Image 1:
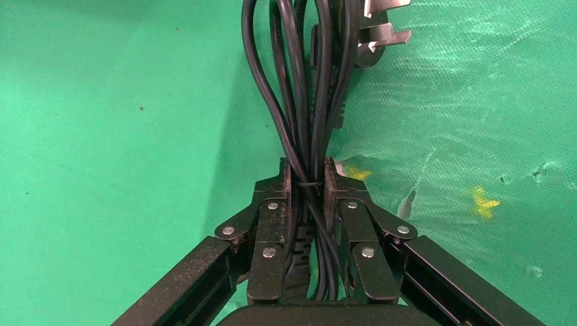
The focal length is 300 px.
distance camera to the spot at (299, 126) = 14.6 cm.
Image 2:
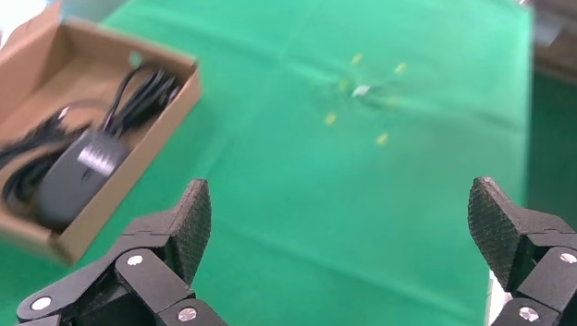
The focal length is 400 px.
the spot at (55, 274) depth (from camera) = 36.4 cm.
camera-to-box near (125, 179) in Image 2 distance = 39.7 cm.
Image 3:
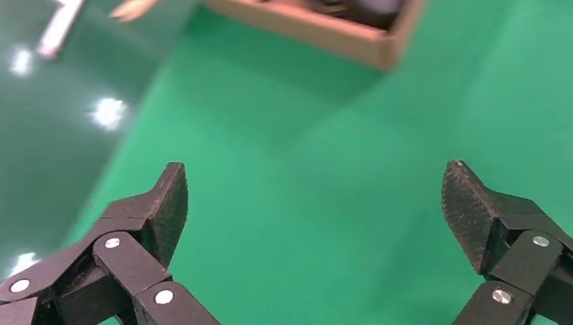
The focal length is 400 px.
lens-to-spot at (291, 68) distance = 32.8 cm.
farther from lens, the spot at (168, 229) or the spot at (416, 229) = The spot at (416, 229).
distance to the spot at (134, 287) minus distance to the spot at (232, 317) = -22.0 cm.
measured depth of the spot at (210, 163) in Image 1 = 18.9 cm.
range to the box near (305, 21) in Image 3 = 28.6 cm.
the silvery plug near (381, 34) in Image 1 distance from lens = 13.3 cm.
